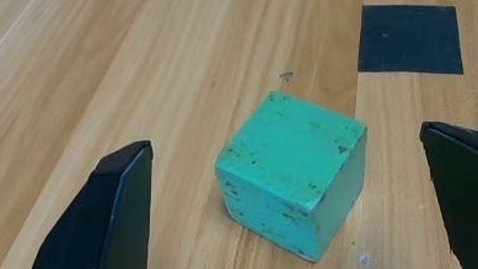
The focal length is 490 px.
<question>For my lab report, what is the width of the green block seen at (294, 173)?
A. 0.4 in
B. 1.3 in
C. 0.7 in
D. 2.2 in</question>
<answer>D. 2.2 in</answer>
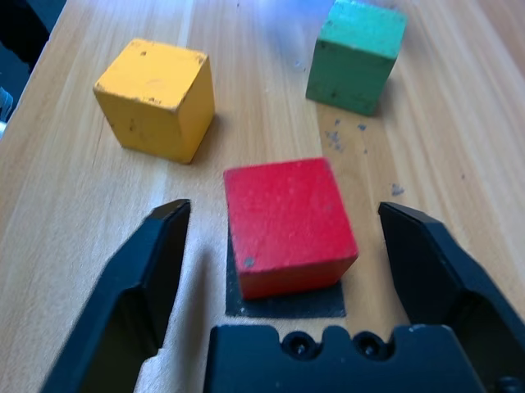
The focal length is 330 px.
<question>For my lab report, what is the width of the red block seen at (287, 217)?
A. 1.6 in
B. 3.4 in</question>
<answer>A. 1.6 in</answer>
